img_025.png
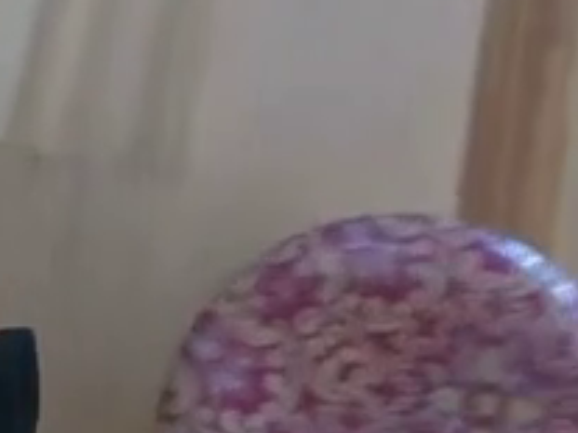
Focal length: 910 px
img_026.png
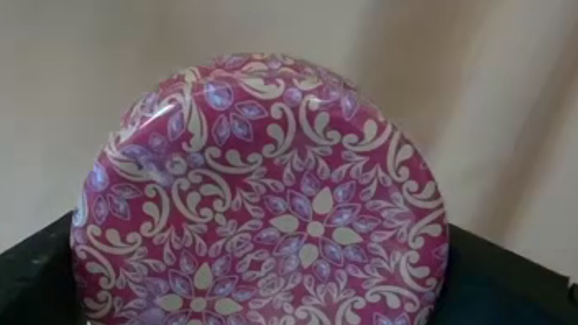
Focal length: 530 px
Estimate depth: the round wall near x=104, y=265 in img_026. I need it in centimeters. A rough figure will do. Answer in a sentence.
That's 8 cm.
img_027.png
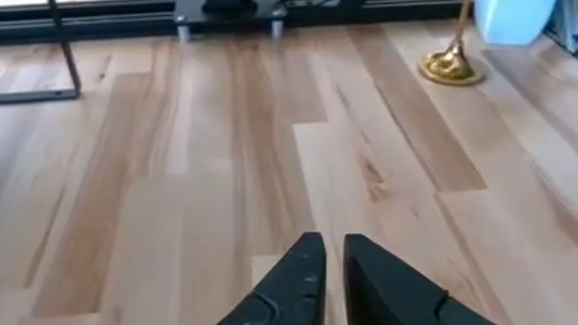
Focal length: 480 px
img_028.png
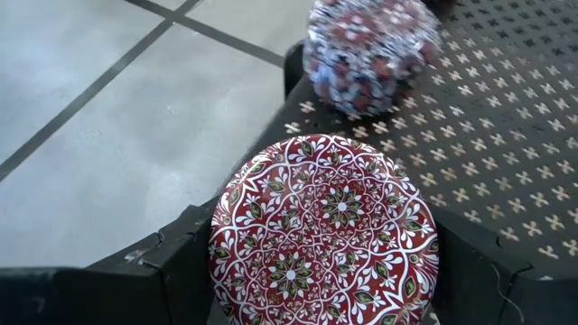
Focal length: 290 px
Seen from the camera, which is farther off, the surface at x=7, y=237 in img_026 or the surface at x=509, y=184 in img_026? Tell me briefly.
Farther: the surface at x=509, y=184 in img_026
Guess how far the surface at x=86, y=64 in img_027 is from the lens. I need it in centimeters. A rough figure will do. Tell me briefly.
Approximately 51 cm.
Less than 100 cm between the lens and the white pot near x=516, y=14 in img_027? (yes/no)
Yes
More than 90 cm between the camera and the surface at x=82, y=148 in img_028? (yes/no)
Yes
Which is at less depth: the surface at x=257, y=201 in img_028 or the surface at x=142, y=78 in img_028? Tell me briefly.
The surface at x=257, y=201 in img_028, it seems.
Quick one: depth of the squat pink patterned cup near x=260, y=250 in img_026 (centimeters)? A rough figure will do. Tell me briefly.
8 cm from the camera.
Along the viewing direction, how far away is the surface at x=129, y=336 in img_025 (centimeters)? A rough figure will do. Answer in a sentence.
It's roughly 14 cm from the lens.
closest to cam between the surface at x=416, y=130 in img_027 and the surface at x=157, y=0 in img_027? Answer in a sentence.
It looks like the surface at x=416, y=130 in img_027 is nearer.
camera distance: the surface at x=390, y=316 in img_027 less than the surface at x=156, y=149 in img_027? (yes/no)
Yes
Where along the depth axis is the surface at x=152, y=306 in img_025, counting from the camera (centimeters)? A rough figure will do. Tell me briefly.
About 14 cm from the camera.
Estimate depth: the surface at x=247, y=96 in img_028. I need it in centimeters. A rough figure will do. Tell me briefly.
Maybe 137 cm.
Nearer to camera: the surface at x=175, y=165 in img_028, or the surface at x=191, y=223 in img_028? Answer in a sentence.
The surface at x=191, y=223 in img_028 is closest.
